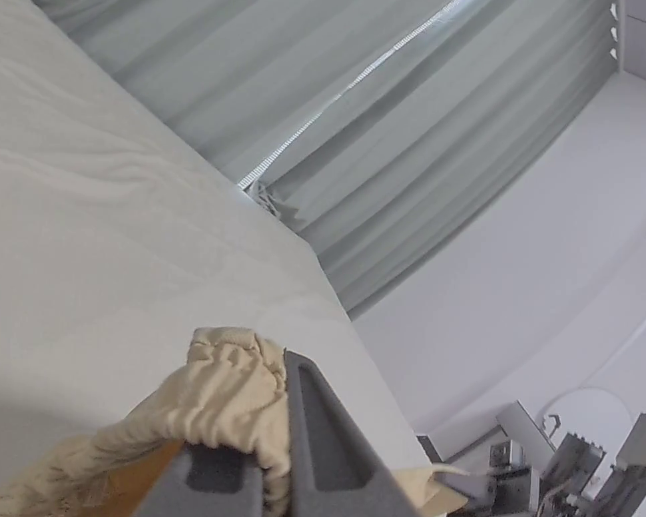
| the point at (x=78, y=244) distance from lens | 39 centimetres |
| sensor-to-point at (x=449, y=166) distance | 178 centimetres |
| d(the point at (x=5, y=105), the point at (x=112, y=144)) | 27 centimetres |
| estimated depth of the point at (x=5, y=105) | 35 centimetres |
